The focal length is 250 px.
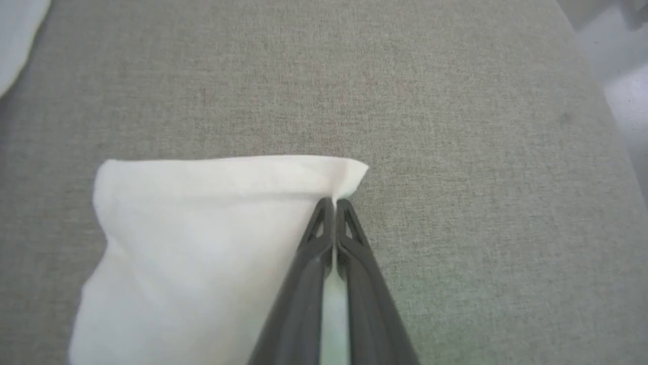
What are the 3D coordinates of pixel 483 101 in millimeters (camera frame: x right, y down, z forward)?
(85, -43, 130)

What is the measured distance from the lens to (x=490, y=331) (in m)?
0.100

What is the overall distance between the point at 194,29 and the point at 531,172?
18.1cm

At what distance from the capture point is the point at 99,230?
0.095 metres

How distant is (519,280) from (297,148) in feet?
0.371

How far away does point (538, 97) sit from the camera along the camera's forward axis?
5.33 inches

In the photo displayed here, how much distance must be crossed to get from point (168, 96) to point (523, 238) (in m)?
0.174

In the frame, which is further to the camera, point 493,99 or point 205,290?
point 493,99

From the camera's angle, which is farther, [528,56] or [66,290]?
[528,56]

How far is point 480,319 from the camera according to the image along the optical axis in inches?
3.97

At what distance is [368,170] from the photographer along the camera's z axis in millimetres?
112

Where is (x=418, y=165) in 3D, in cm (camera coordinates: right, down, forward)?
(4.4, -0.8, 11.6)

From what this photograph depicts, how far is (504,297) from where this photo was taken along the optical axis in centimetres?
10.4

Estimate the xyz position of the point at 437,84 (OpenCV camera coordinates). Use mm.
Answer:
(60, -51, 129)

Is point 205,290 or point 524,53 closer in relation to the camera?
point 205,290

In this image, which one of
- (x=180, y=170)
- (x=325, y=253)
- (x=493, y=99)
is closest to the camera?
(x=325, y=253)

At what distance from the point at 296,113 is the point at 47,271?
0.115m

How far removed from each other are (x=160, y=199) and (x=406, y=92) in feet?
0.406

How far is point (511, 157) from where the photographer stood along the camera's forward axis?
0.123 m

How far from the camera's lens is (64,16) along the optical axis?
115mm

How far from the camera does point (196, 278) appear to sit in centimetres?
9.8

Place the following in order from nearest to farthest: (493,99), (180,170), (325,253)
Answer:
(325,253), (180,170), (493,99)

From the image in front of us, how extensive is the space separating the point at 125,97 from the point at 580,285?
22.5 centimetres
